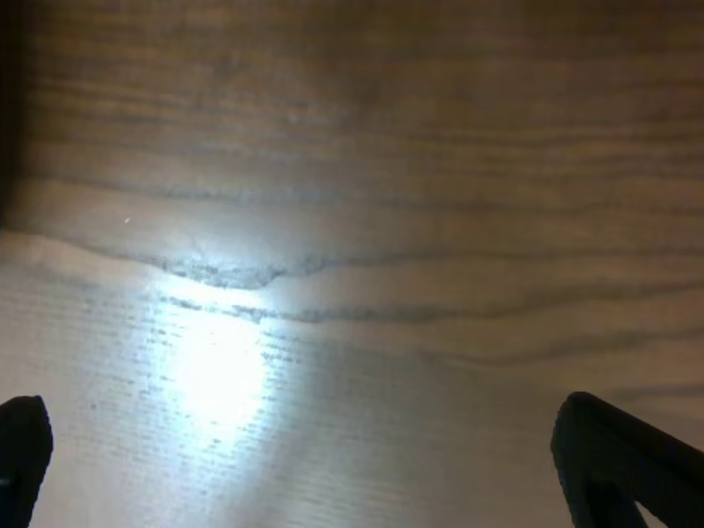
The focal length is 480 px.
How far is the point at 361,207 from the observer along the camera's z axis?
0.184 metres

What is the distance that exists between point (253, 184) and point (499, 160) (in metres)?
0.092

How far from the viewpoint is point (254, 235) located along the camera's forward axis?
7.51 inches

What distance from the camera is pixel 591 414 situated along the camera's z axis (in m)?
0.085

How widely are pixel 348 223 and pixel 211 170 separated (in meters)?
0.058

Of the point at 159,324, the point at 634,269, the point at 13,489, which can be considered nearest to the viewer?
the point at 13,489

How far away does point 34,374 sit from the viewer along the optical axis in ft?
0.732

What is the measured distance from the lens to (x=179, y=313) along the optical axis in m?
0.205

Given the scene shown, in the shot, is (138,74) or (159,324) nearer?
(138,74)

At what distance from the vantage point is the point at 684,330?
190 millimetres

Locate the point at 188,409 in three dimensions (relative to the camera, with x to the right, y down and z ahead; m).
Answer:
(-0.079, 0.070, 0.221)

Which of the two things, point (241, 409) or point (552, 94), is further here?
point (241, 409)

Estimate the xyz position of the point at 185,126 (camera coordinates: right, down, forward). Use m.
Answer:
(-0.065, -0.053, 0.179)

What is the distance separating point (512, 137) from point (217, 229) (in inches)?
4.59

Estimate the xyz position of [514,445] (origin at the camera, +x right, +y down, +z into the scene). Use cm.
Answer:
(6.9, 7.8, 21.2)

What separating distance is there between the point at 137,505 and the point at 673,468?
25.8 centimetres

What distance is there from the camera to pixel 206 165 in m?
0.183

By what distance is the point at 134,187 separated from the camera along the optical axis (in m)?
0.188

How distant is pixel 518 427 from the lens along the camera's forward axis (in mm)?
209

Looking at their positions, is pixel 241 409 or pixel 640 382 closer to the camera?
pixel 640 382

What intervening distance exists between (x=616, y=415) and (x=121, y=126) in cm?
18.5

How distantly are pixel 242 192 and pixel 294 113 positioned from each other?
0.120 feet

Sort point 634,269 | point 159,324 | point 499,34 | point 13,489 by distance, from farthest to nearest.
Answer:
point 159,324 > point 634,269 > point 499,34 > point 13,489
